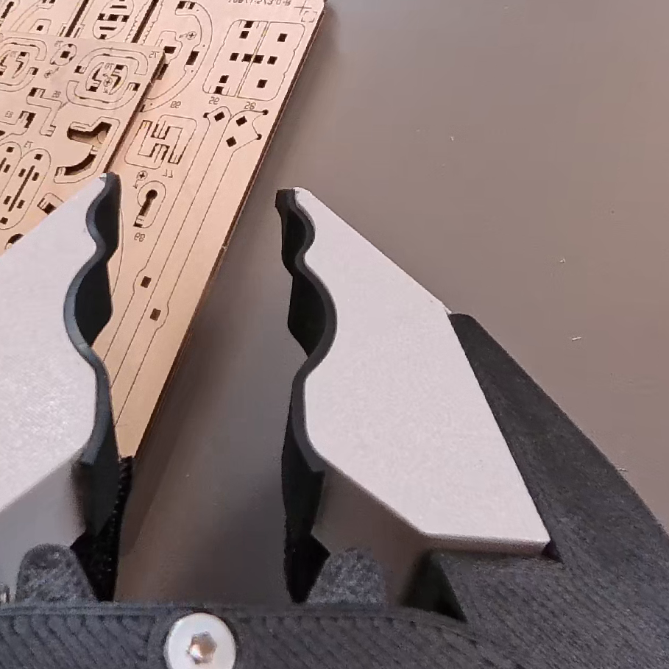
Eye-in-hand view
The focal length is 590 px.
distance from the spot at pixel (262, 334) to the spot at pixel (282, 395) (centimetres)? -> ~1.8 centimetres.
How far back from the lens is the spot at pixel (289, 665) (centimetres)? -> ~5.5 centimetres.
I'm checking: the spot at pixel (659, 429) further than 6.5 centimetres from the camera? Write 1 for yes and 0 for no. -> 1
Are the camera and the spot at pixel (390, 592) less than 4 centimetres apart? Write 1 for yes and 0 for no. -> 0
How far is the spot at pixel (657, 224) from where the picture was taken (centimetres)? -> ~15.7 centimetres.
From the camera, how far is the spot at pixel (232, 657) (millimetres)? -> ~55 millimetres.
